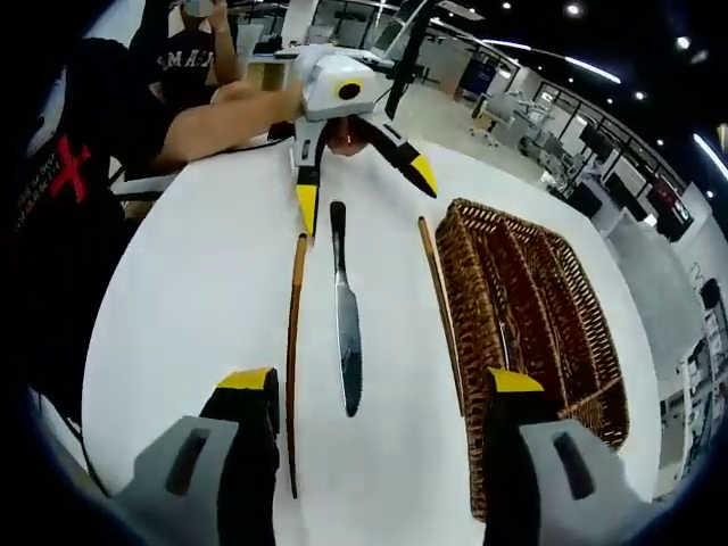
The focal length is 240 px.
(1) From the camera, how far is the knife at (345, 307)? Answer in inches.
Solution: About 8.1 inches.
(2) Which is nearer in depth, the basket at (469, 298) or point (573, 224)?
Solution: Closer: the basket at (469, 298)
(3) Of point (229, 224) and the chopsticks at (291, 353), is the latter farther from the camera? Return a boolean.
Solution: false
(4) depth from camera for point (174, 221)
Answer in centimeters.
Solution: Somewhere near 19.9 centimeters.
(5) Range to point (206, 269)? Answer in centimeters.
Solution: Around 18.3 centimeters.
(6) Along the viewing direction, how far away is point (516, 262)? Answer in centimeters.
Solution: The depth is 24.9 centimeters.
